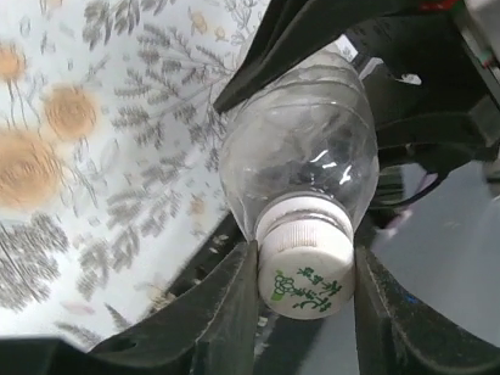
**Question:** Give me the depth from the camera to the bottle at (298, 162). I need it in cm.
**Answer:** 16.8

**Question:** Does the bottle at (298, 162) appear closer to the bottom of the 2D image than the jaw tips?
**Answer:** no

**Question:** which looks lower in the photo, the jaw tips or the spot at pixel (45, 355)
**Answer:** the spot at pixel (45, 355)

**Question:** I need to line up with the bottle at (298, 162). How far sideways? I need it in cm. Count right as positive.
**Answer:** -0.3

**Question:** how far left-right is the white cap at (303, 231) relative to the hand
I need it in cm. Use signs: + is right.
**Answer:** -0.1

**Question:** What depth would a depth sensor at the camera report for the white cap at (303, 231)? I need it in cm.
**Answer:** 13.8

